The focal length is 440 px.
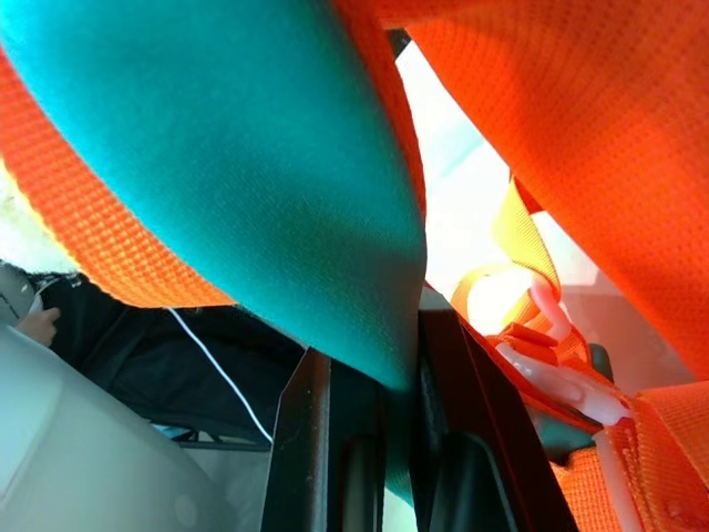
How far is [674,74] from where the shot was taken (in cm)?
8.5

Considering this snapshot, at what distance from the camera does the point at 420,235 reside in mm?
65

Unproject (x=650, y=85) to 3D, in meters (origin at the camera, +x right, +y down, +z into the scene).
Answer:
(0.062, -0.037, 0.089)

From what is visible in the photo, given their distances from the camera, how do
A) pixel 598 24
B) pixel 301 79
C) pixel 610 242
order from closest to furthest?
1. pixel 301 79
2. pixel 598 24
3. pixel 610 242

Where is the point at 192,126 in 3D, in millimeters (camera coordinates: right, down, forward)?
(-19, -17, 53)

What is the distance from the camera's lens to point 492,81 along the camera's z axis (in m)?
0.120

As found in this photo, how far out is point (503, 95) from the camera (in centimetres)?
12.3

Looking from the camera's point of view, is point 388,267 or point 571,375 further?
point 571,375

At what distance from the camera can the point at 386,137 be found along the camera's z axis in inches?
2.26

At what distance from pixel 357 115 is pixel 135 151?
28 mm

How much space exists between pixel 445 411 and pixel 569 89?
0.273 feet

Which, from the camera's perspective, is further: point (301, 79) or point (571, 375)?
point (571, 375)

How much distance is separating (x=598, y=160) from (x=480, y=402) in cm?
8.0

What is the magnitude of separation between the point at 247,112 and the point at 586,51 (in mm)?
78

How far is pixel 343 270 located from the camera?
61mm

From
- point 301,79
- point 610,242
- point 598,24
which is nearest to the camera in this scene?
point 301,79

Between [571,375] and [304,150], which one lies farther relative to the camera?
[571,375]

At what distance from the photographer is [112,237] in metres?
0.060

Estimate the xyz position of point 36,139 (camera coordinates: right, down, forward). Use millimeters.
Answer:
(-41, -17, 57)

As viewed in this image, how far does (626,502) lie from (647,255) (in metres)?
0.064

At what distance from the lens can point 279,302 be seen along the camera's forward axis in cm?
5.9

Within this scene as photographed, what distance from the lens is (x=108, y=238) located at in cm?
6.1
